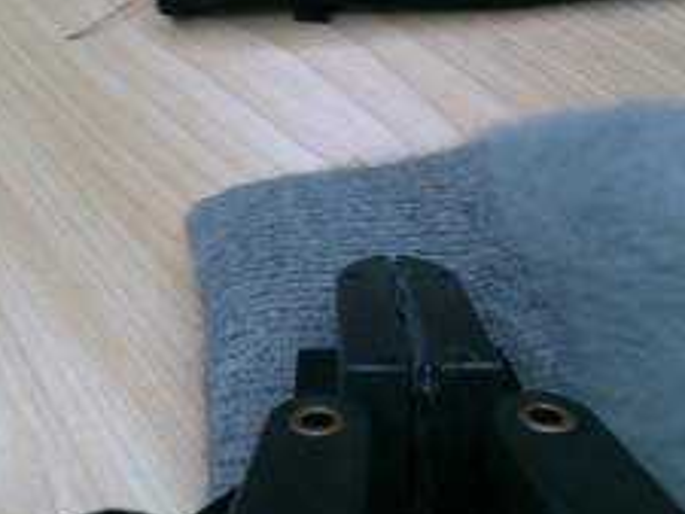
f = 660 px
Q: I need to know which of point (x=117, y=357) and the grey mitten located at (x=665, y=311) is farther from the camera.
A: Point (x=117, y=357)
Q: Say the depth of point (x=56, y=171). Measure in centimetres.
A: 16.4 centimetres
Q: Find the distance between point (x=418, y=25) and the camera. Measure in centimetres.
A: 17.5 centimetres
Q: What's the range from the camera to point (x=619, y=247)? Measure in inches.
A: 4.9 inches
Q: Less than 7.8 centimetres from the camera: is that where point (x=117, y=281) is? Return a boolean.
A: False
